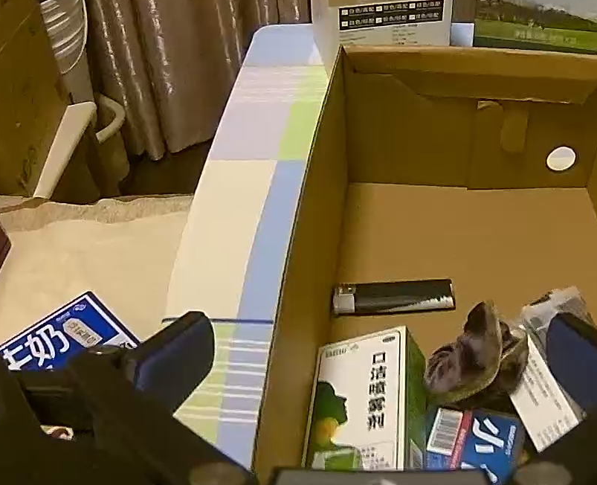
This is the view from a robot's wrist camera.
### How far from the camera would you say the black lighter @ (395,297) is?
about 36.9 cm

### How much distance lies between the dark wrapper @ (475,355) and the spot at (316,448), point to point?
about 9.3 cm

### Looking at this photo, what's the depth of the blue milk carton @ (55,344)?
about 59.7 cm

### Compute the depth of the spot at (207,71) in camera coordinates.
about 164.8 cm

